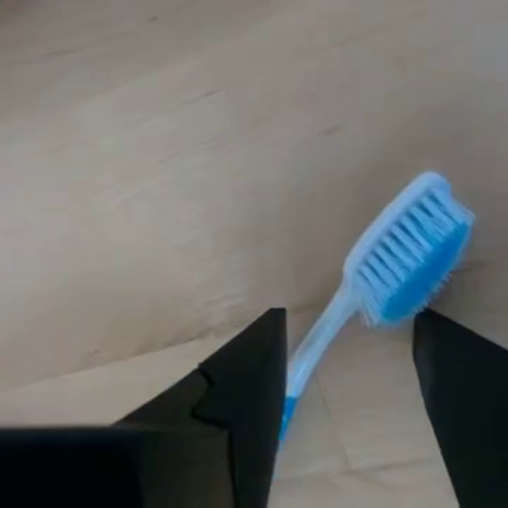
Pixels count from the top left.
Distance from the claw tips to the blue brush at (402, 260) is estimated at 22 millimeters.
